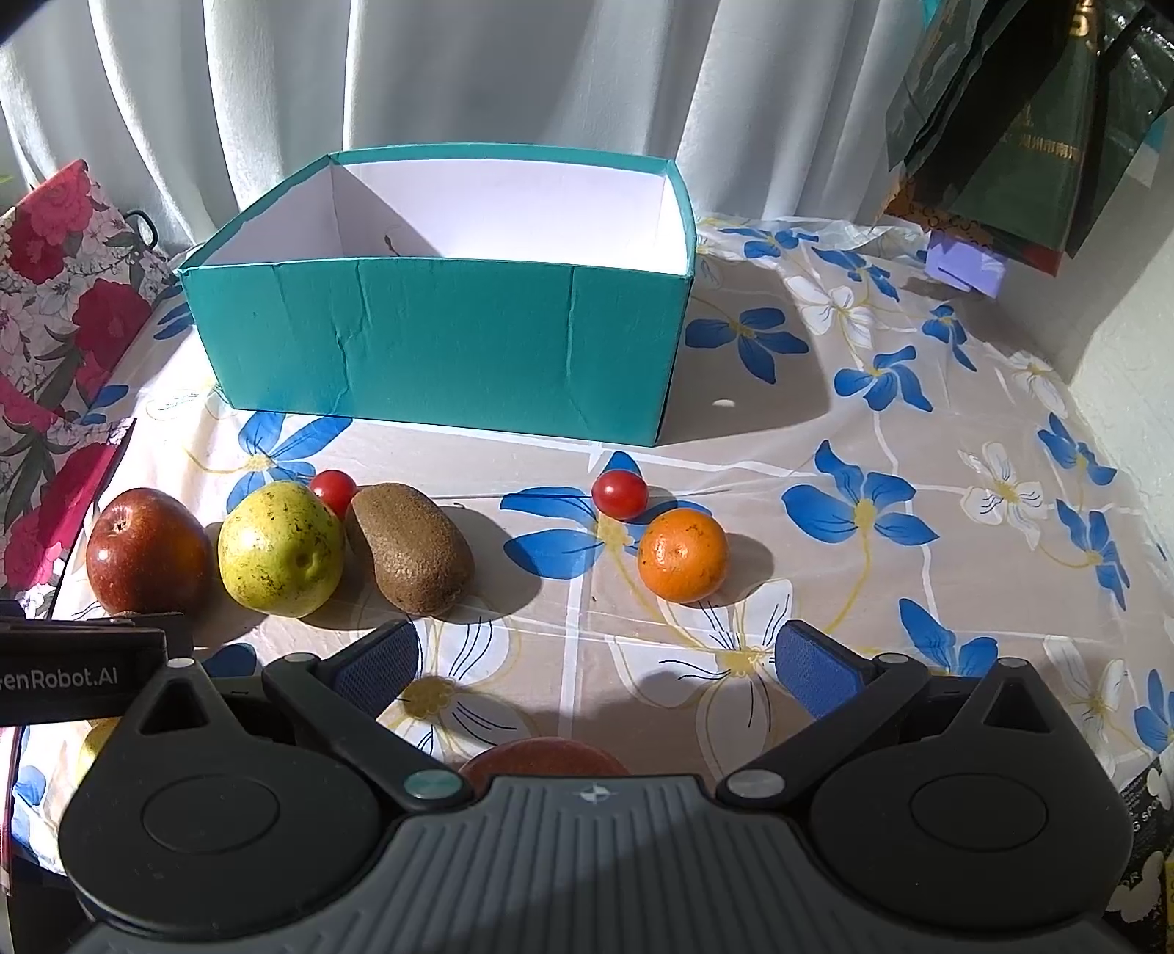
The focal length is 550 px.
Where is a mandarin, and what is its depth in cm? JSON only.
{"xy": [682, 558], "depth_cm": 23.0}
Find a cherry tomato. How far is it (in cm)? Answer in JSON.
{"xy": [621, 492], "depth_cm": 26.8}
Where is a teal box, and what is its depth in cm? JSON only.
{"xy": [462, 286], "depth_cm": 23.7}
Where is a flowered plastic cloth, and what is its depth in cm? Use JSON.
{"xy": [907, 485], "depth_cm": 31.4}
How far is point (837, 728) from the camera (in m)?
0.067
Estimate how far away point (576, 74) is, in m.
0.419
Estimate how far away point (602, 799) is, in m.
0.055
